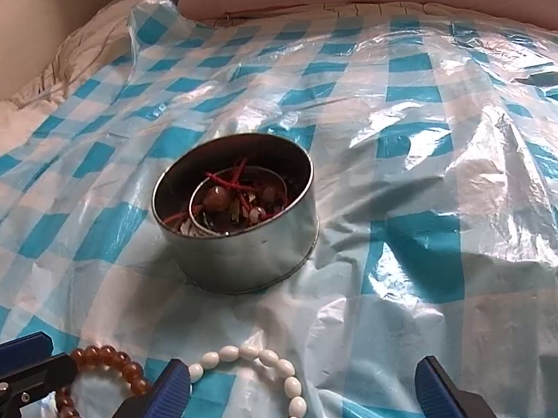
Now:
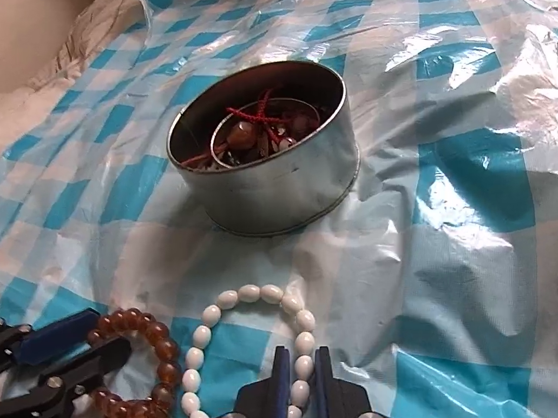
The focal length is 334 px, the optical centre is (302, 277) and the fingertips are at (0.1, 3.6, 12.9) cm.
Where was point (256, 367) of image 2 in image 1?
[223, 405]
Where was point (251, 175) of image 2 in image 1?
[226, 243]
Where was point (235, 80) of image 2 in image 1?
[214, 145]
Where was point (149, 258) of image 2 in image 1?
[124, 301]
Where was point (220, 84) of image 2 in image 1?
[200, 147]
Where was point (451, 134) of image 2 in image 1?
[400, 214]
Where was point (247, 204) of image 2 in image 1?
[220, 268]
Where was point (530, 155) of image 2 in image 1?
[466, 237]
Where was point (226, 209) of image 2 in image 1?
[200, 268]
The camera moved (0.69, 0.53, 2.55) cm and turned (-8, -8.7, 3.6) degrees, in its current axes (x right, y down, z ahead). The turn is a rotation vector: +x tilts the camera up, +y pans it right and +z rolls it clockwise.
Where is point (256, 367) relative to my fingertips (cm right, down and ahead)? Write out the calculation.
Match in image 1: (223, 405)
Lens distortion: too large to triangulate
Depth ≈ 12.4 cm
Right of the camera ≈ -1.8 cm
Down from the camera ≈ 3.5 cm
From the fingertips = (right, down, depth) - fingertips = (-1.8, 3.5, 12.4) - (0.1, 3.6, 12.9) = (-1.9, -0.1, -0.5) cm
Between the fingers? yes
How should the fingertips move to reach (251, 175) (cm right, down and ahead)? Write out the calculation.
Match in image 1: (226, 243)
Lens distortion: too large to triangulate
Depth ≈ 13.2 cm
Right of the camera ≈ -2.1 cm
Down from the camera ≈ -4.2 cm
From the fingertips = (right, down, depth) - fingertips = (-2.1, -4.2, 13.2) - (0.1, 3.6, 12.9) = (-2.2, -7.8, 0.3) cm
Between the fingers? no
